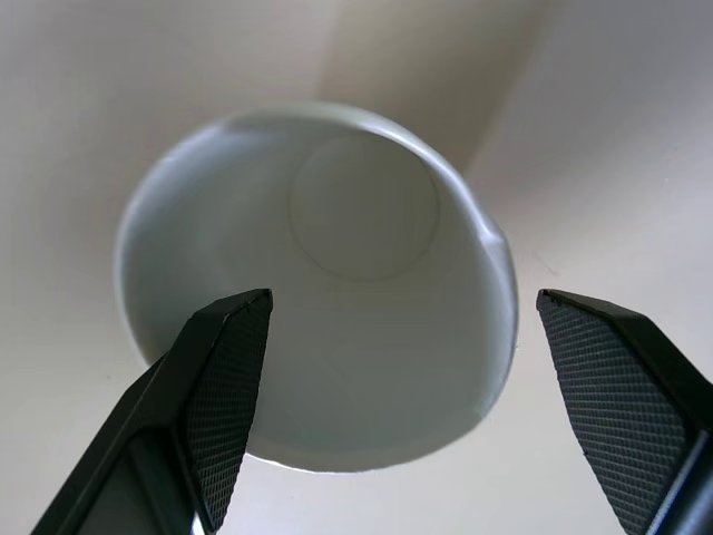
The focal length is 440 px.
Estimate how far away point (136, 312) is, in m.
0.082
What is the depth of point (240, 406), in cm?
8.0
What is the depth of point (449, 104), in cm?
15.3
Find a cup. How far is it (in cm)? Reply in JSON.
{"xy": [318, 203], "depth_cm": 16.1}
